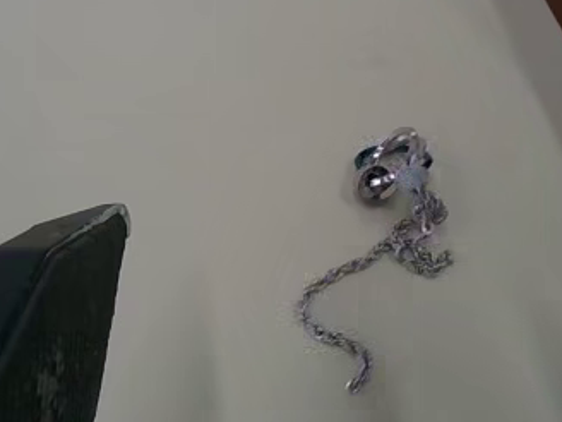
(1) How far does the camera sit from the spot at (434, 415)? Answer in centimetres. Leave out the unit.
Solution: 14.8
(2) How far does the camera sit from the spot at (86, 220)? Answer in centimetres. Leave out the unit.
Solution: 9.3
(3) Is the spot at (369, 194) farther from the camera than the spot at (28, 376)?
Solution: yes
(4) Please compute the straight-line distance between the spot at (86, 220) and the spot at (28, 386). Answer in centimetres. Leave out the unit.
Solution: 2.9
